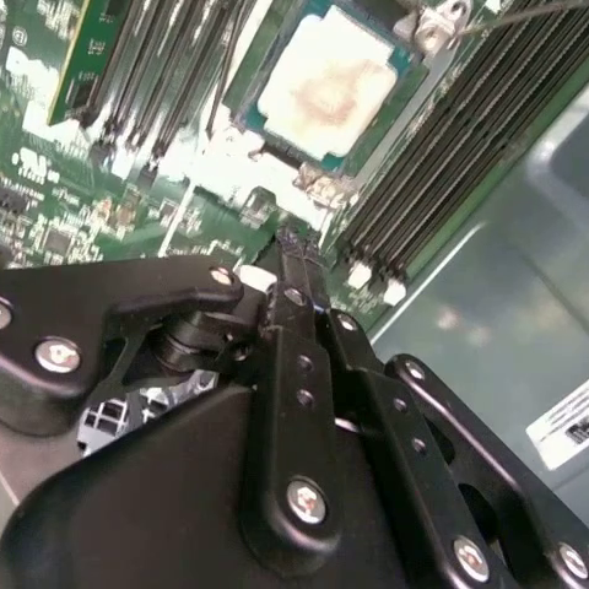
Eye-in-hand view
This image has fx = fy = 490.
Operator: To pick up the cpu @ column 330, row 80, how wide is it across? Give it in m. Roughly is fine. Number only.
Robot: 0.04
